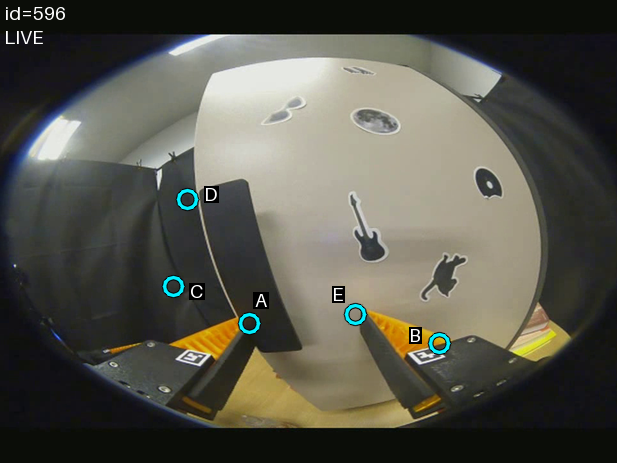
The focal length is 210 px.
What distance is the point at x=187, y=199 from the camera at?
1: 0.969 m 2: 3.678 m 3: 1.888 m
1
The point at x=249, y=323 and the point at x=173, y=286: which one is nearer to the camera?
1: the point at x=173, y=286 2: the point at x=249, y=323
2
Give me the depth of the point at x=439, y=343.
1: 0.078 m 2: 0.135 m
1
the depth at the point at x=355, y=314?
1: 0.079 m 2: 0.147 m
2
